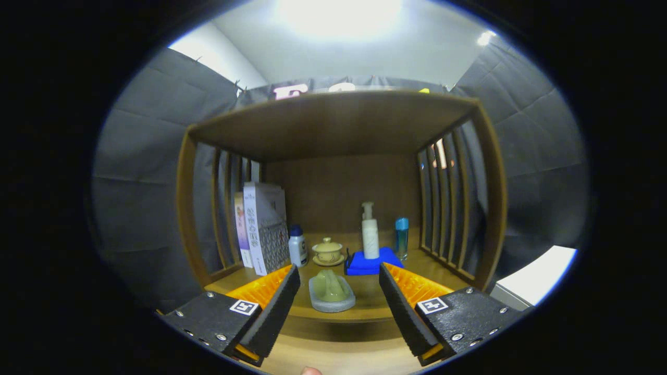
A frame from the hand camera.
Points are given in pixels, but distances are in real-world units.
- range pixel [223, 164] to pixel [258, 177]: 18 cm
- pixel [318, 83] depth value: 108 cm
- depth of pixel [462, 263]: 26 cm
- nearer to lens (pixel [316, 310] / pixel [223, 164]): pixel [316, 310]
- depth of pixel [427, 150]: 43 cm
